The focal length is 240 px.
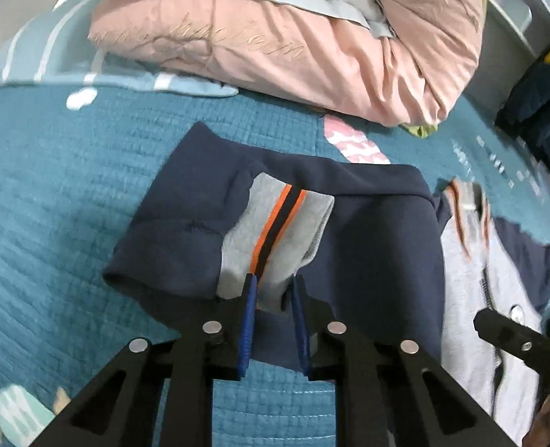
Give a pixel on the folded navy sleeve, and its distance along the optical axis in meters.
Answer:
(179,235), 0.130 meters

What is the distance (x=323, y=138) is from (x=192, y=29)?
0.554 ft

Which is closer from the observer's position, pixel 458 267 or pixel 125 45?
pixel 125 45

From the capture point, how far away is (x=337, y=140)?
0.234 meters

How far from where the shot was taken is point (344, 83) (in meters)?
0.193

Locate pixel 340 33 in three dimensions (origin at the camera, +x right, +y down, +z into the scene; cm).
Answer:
(6.2, -17.7, 16.8)

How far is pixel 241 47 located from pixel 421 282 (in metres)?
0.231

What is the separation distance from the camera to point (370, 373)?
5.4cm

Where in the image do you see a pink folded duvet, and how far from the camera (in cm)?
(273, 46), 17.5 cm

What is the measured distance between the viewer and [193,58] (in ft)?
0.607

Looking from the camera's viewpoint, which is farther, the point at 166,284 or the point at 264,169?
the point at 264,169

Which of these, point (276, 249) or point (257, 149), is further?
point (257, 149)

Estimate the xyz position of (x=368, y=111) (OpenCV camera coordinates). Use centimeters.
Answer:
(9.6, -11.5, 21.7)

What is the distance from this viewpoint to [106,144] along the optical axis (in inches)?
6.47

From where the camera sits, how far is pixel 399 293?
120 mm

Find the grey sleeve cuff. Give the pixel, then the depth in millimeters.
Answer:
(280, 237), 152 millimeters

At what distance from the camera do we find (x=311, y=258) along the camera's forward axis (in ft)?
0.504

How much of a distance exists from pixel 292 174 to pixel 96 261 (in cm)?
15.3

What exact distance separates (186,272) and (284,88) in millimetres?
187

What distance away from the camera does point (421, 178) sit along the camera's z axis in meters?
0.143

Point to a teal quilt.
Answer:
[57, 223]
